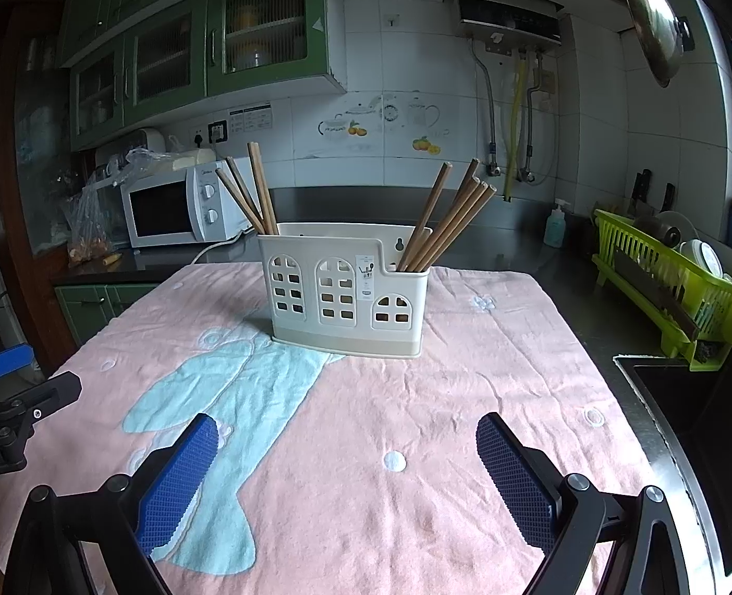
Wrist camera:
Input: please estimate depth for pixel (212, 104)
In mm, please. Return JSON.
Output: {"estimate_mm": 860}
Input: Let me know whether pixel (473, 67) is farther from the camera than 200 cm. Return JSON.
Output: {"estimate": false}
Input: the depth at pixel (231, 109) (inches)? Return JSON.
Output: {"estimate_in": 40.2}
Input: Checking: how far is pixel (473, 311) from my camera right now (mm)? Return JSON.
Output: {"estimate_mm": 487}
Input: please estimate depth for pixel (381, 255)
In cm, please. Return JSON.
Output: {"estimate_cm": 32.8}
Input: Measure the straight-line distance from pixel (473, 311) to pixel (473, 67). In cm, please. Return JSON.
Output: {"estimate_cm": 95.8}
